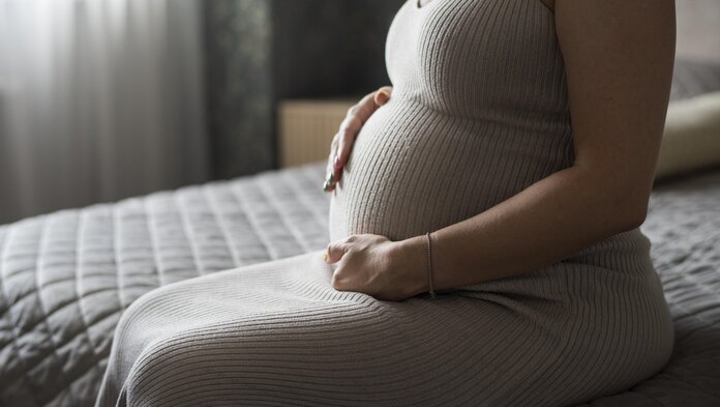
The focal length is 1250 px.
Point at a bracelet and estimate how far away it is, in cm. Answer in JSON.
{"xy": [429, 264], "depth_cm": 120.4}
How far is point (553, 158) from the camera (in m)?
1.23
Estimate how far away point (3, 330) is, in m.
1.55
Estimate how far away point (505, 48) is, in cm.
120.3
